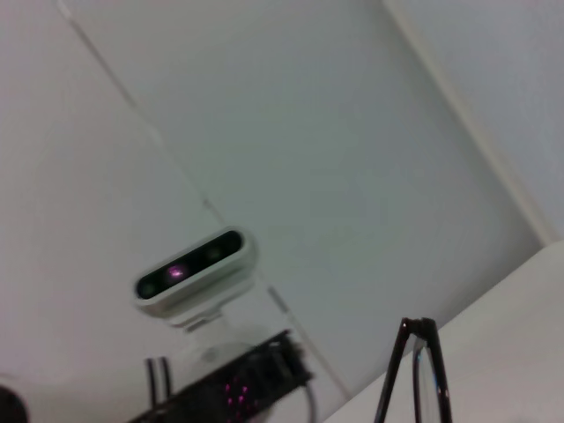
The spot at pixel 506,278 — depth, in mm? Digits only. 820
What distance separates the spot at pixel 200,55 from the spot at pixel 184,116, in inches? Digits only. 3.2
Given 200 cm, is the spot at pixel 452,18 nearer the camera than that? Yes.
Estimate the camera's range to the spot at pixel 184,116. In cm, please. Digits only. 68.7
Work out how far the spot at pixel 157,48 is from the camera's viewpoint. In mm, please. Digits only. 674
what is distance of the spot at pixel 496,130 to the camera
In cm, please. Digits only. 76.5
